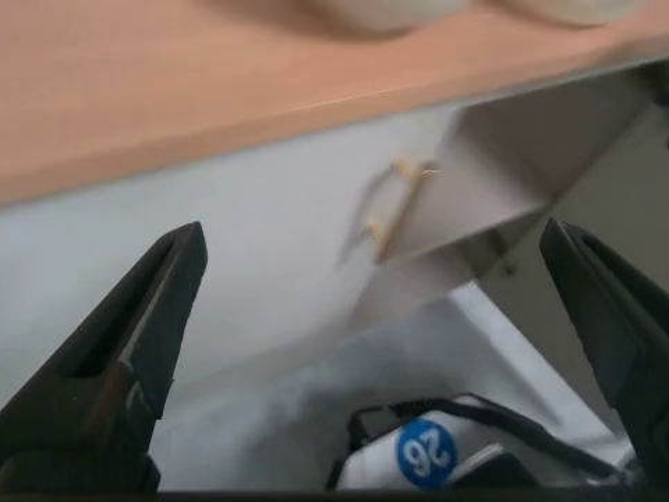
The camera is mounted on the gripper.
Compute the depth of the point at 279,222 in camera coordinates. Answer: Somewhere near 38.0 cm.
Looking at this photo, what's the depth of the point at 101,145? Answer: Maybe 20.9 cm.
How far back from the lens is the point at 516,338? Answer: Somewhere near 110.2 cm.
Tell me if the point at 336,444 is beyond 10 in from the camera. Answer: yes
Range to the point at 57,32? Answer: About 23.3 cm from the camera.
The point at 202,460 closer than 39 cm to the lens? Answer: no
